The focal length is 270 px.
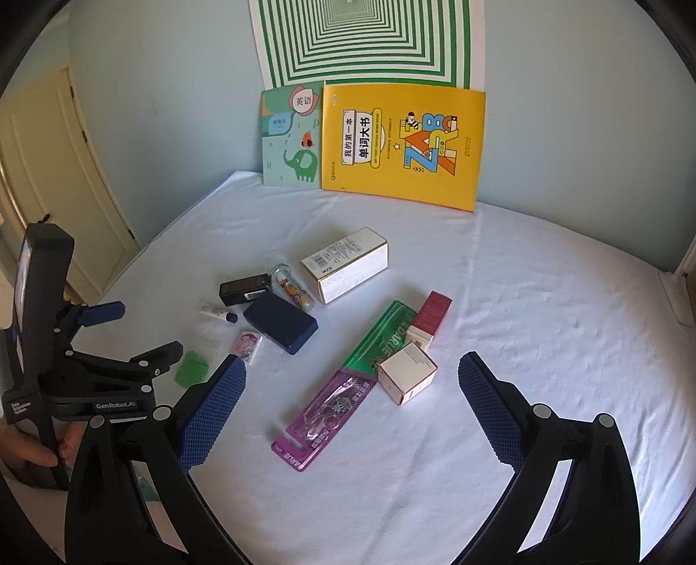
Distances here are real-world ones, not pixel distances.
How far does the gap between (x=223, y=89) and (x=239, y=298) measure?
23.55 inches

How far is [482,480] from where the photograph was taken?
177 mm

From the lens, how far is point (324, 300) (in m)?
0.333

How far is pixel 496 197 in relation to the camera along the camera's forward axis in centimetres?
47.7

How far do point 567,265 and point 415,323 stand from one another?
320 millimetres

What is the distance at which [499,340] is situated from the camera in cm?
27.9

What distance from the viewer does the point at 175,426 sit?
0.058m

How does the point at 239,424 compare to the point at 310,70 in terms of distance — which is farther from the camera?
the point at 310,70

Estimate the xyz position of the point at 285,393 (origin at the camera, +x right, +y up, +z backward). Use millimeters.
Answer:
(-72, -118, -263)

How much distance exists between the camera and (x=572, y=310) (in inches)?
11.32

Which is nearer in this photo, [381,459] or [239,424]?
[381,459]

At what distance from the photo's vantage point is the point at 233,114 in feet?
1.824

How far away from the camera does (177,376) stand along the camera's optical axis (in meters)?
0.271

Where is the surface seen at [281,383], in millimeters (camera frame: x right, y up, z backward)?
(-78, -109, -271)

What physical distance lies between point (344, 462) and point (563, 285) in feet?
1.288

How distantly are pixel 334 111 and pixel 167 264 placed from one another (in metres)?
0.462

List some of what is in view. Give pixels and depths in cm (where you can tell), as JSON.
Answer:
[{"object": "small white carton", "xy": [406, 373], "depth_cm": 22.9}, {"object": "door", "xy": [52, 183]}]

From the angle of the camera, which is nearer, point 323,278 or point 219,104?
point 323,278
